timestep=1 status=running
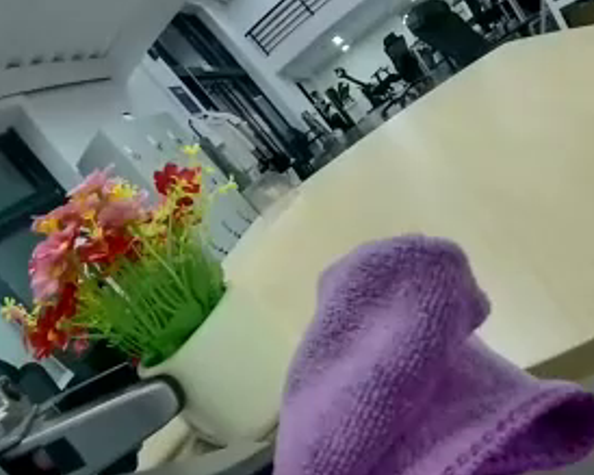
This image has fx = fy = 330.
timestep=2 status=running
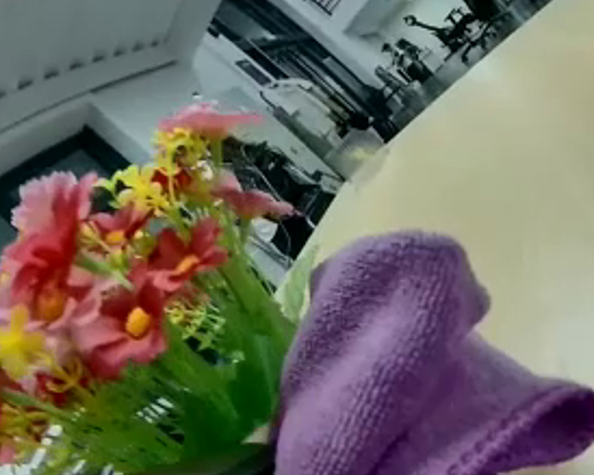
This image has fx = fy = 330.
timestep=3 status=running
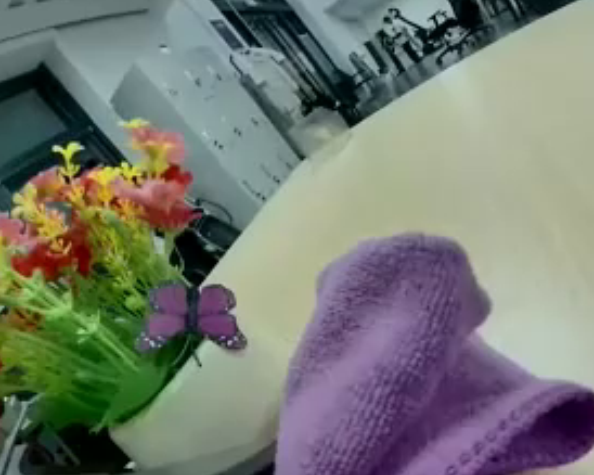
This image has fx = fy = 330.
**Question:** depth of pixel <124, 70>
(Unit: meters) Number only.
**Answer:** 2.34

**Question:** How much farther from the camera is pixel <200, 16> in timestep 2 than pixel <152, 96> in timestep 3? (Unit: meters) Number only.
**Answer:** 0.89

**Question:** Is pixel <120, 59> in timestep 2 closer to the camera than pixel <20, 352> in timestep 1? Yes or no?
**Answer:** No.

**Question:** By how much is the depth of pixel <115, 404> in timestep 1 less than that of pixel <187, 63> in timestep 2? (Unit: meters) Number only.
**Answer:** 3.10

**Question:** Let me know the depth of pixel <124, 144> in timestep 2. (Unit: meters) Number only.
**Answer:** 2.43

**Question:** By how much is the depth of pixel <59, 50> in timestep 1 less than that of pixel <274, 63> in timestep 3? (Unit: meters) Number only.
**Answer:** 0.93

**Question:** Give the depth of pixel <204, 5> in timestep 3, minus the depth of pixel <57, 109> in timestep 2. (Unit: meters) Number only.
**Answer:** 1.43

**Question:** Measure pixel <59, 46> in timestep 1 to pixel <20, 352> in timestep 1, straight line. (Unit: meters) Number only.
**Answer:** 2.42

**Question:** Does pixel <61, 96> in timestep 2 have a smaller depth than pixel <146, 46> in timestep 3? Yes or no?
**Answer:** Yes.

